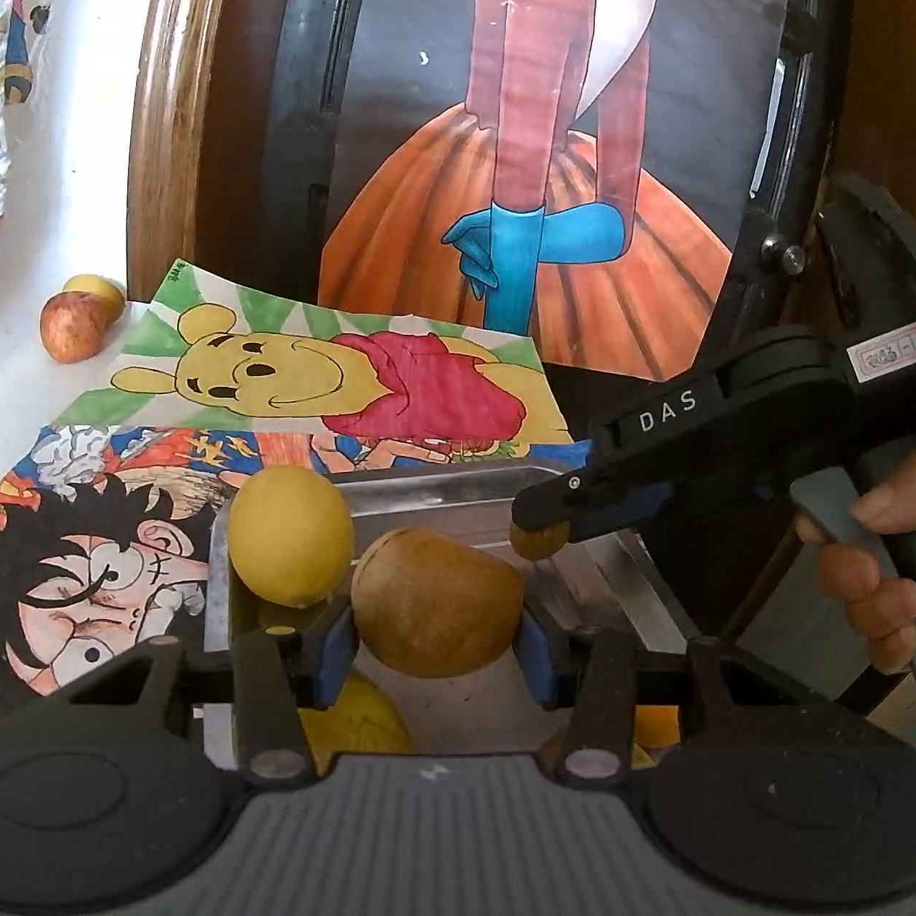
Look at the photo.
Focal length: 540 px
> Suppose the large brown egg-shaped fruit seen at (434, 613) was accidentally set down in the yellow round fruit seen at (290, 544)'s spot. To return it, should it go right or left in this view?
Right.
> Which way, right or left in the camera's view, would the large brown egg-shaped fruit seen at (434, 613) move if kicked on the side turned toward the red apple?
Right.
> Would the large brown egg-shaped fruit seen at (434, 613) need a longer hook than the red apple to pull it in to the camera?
No.
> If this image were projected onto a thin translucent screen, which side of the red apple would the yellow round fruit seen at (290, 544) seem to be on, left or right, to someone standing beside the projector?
Right.
